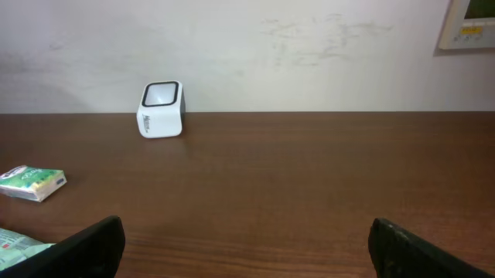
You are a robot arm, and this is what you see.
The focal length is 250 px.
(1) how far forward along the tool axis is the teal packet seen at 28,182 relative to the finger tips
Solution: Approximately 23.2 cm
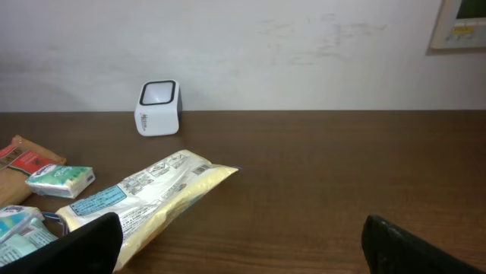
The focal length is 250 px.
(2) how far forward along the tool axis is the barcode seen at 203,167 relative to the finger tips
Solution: Approximately 23.8 cm
